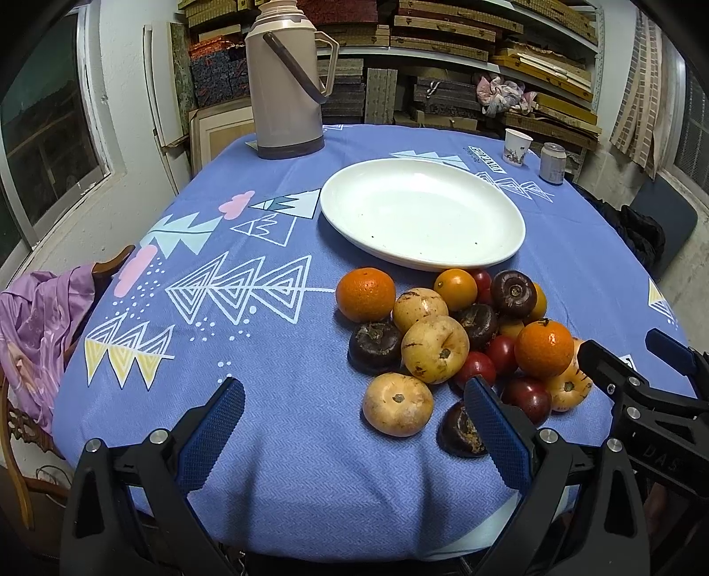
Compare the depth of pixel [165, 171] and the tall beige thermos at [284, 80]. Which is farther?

Pixel [165, 171]

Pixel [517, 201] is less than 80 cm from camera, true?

Yes

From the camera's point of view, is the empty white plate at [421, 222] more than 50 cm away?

No

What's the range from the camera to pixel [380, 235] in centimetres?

Approx. 29.8 cm

